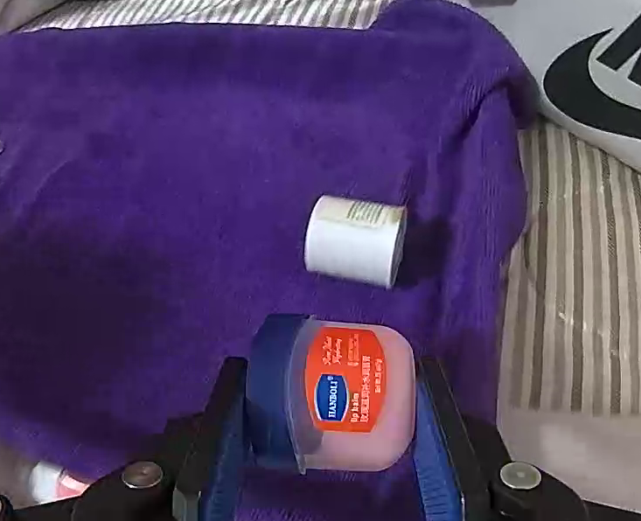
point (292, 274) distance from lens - 8.2 in
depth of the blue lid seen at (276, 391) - 4.2 in
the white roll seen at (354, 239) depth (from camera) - 7.3 in
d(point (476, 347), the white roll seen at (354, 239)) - 2.2 in
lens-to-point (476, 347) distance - 6.1 in
